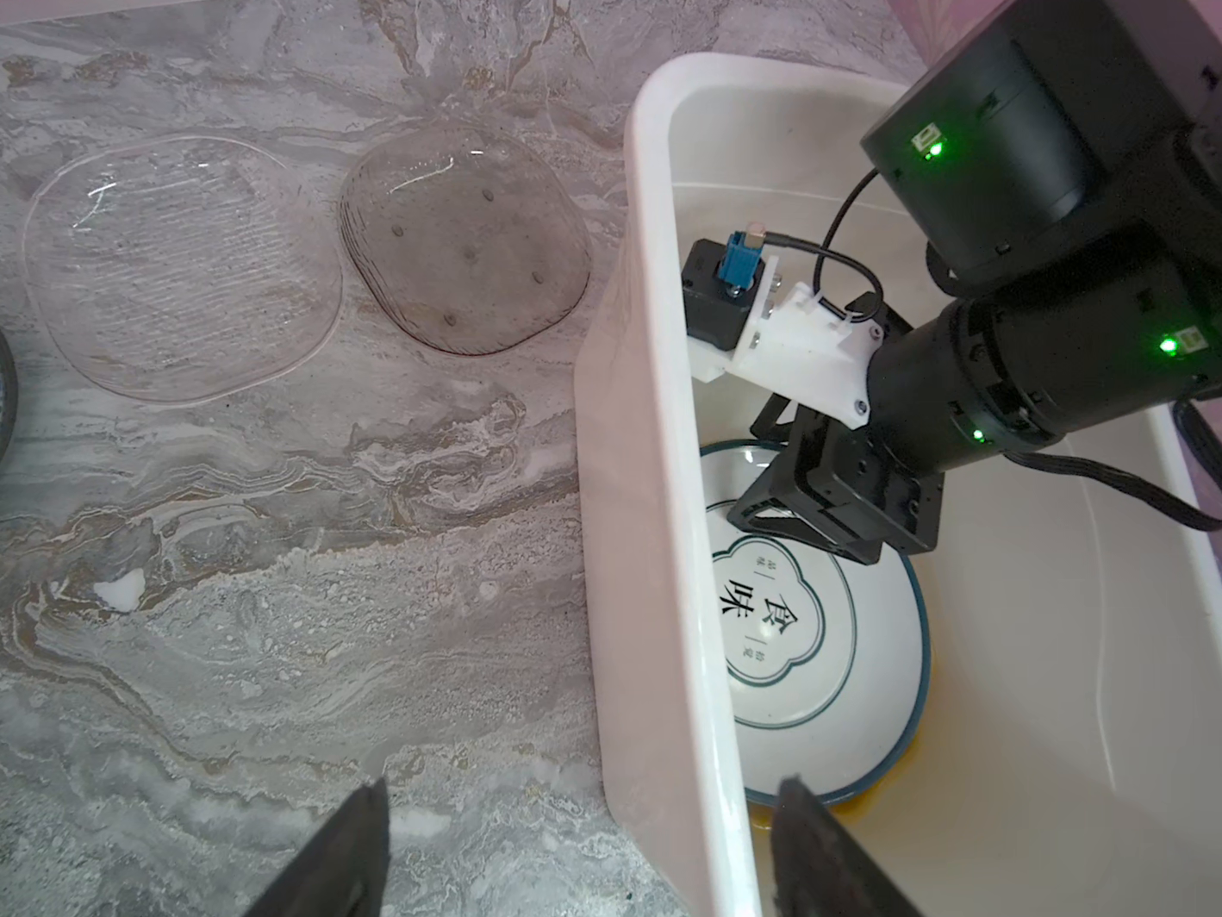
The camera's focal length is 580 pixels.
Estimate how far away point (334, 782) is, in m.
0.287
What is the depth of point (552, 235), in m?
0.395
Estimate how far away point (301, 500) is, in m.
0.313
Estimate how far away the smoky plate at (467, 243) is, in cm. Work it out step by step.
Real size ≈ 15.4 cm
Opposite edges: (401, 133), (530, 338)
Size in pixels = √((530 - 401)² + (338 - 133)²) = 242 px
Distance from the camera = focal length × real size / size in pixels = 580 × 15.4 / 242 = 36.9 cm
